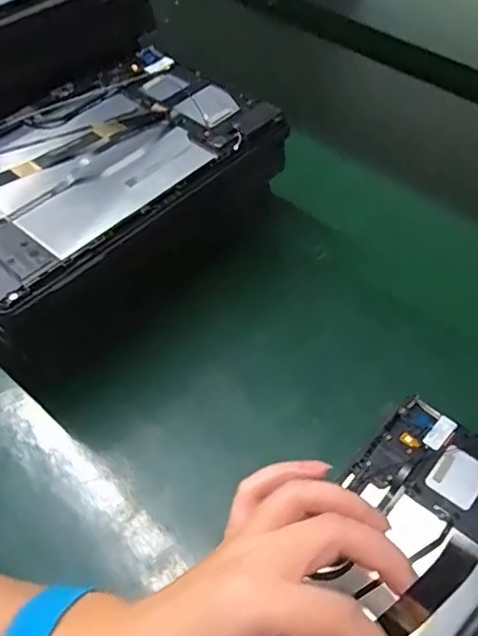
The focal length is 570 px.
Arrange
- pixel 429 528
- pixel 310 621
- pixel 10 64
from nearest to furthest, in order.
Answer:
1. pixel 310 621
2. pixel 429 528
3. pixel 10 64

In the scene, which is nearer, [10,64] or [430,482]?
[430,482]

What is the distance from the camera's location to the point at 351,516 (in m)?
0.24

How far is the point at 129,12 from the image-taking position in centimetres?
48.1

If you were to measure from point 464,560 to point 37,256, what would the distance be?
0.29m

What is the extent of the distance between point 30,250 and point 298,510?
8.55 inches

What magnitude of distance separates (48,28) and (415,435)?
39.8 centimetres

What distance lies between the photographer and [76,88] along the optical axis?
0.45m

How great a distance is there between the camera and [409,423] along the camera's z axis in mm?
331

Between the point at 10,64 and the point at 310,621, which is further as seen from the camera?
the point at 10,64

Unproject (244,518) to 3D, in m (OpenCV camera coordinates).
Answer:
(0.004, 0.092, 0.252)

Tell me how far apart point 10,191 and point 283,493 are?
272mm

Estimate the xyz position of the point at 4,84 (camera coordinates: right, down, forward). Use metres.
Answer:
(-0.163, -0.164, 0.435)

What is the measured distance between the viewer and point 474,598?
0.27 m

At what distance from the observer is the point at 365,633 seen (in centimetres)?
20.2

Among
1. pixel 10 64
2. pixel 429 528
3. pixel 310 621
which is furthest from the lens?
pixel 10 64

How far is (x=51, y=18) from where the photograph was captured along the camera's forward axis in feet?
1.50

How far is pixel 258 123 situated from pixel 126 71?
0.12 meters

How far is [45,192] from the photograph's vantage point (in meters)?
0.39

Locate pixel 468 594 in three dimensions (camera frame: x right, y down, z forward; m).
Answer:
(0.117, 0.141, 0.269)

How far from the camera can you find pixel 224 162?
39.9 cm
